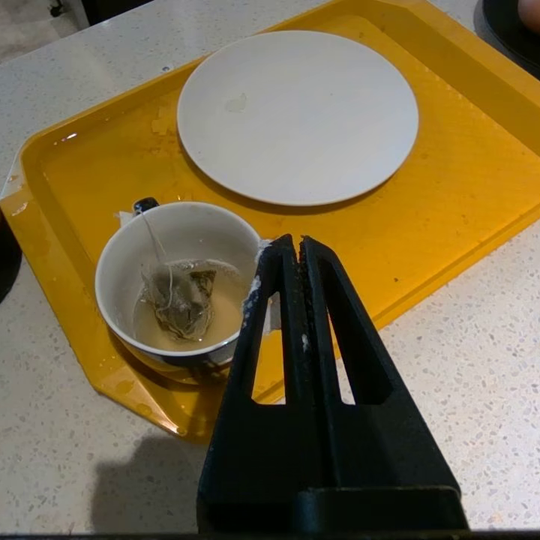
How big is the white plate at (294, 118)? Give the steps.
Real span ≈ 20.3 cm
Endpoints: (178, 118), (418, 118)
Span in pixels = 418 − 178 = 240 px
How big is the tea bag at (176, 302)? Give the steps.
Real span ≈ 4.4 cm
Endpoints: (174, 336), (179, 266)
Span in pixels = √((179 − 174)² + (336 − 266)²) = 70 px
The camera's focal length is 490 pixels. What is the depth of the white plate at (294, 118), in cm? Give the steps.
Distance from the camera = focal length × real span ÷ span in pixels = 490 × 20.3 ÷ 240 = 41.4 cm
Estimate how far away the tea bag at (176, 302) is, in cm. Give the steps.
Distance from the camera = focal length × real span ÷ span in pixels = 490 × 4.4 ÷ 70 = 30.8 cm
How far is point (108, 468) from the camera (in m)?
0.300
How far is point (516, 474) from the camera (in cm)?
29.9
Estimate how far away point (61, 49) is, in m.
0.485
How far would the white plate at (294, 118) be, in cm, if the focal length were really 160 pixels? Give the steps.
Distance from the camera = focal length × real span ÷ span in pixels = 160 × 20.3 ÷ 240 = 13.5 cm
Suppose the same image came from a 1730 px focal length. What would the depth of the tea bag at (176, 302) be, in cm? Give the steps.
Distance from the camera = focal length × real span ÷ span in pixels = 1730 × 4.4 ÷ 70 = 108.7 cm
